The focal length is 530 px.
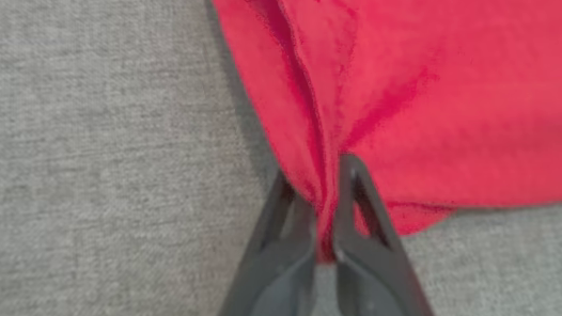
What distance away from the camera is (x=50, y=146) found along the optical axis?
11.8 centimetres

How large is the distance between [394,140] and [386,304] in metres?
0.052

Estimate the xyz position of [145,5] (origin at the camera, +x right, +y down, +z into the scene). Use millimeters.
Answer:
(-33, -37, 130)

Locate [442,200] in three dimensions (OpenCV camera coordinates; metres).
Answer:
(0.036, 0.010, 0.116)

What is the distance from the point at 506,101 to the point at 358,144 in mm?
38

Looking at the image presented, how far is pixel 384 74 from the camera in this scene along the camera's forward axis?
118mm

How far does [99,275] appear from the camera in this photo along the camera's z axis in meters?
0.112

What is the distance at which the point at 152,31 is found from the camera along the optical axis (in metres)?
0.128

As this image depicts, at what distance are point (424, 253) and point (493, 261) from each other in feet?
0.054

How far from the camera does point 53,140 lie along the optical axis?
11.9cm

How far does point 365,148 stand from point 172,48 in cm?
5.2

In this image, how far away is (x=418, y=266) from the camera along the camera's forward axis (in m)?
0.117

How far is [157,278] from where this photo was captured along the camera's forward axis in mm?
112

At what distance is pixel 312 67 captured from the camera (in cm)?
11.1

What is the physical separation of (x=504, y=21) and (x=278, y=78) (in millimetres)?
61

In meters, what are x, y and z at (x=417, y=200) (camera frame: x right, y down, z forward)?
(0.030, 0.009, 0.114)

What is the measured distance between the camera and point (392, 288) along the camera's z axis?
0.070m

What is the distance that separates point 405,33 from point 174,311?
0.260 feet
